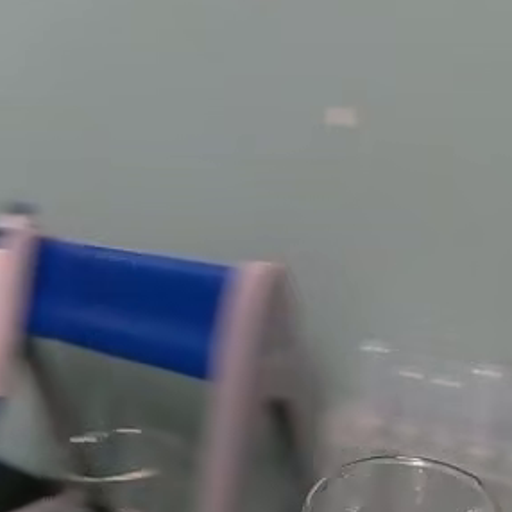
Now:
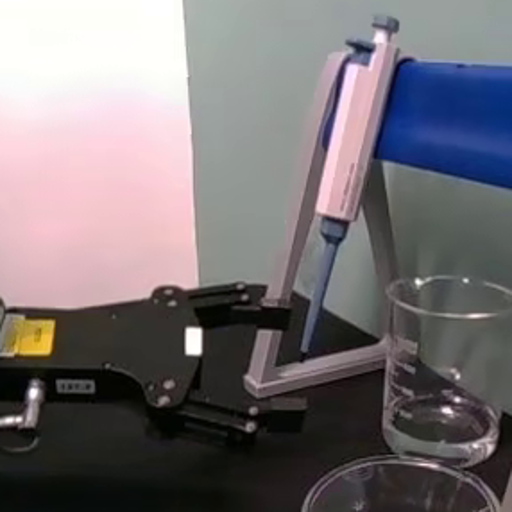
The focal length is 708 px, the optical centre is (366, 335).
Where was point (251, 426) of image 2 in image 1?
out of view
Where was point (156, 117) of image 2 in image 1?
out of view
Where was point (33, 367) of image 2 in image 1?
out of view
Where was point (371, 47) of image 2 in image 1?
[4, 231]
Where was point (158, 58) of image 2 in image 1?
out of view
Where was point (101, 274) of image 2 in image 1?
out of view
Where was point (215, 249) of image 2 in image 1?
out of view
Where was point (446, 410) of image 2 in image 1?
out of view
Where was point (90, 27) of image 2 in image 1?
out of view
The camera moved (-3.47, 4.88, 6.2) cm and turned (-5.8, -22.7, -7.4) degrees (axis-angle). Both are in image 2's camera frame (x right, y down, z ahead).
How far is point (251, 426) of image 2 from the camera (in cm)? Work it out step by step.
Match in image 1: out of view, so can't triangulate
Depth by eye ≈ 33.2 cm
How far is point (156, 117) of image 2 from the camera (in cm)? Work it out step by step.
Match in image 1: out of view, so can't triangulate
Depth by eye ≈ 97.7 cm
